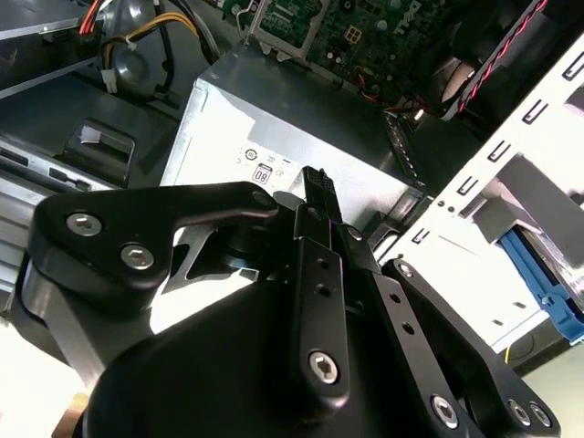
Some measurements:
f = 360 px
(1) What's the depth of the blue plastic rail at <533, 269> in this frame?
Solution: The blue plastic rail at <533, 269> lies at roughly 0.313 m from the camera.
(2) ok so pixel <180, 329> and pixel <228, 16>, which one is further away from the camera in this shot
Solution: Of pixel <180, 329> and pixel <228, 16>, the one farther from the camera is pixel <228, 16>.
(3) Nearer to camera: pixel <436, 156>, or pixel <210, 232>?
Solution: Of pixel <436, 156> and pixel <210, 232>, the shallower in depth is pixel <210, 232>.
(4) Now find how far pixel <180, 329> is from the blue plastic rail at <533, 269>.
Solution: Measured point to point, the blue plastic rail at <533, 269> and pixel <180, 329> are 0.340 m apart.
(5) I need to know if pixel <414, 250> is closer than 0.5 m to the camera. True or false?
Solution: True.
